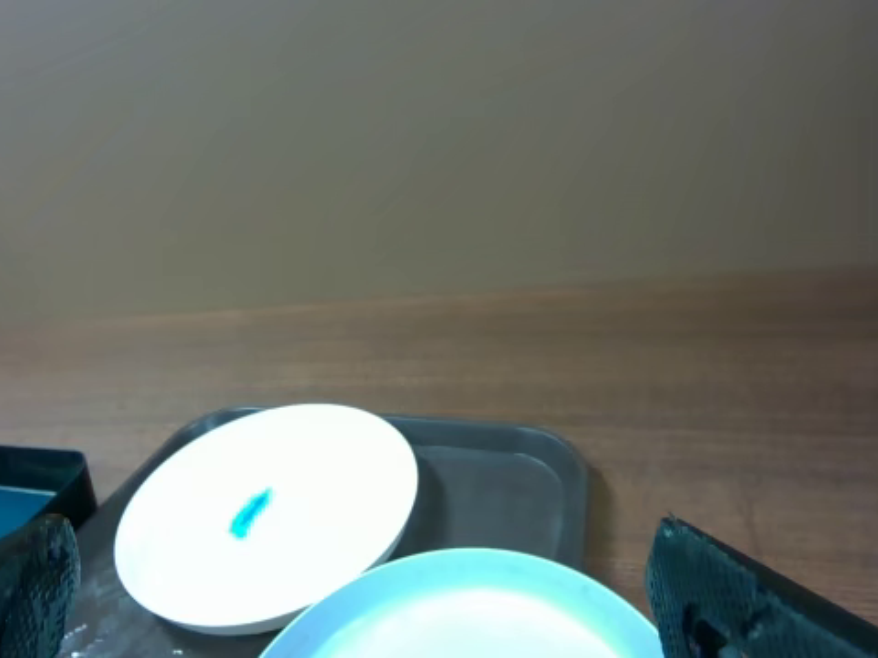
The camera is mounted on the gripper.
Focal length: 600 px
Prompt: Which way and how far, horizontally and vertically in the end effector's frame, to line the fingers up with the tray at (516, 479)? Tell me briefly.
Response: Go 9.3 cm to the right and 16.4 cm down.

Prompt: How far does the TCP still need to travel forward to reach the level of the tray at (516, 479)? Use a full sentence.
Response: Measured along the approach axis, the fingertips are short of the tray at (516, 479) by 21.9 cm.

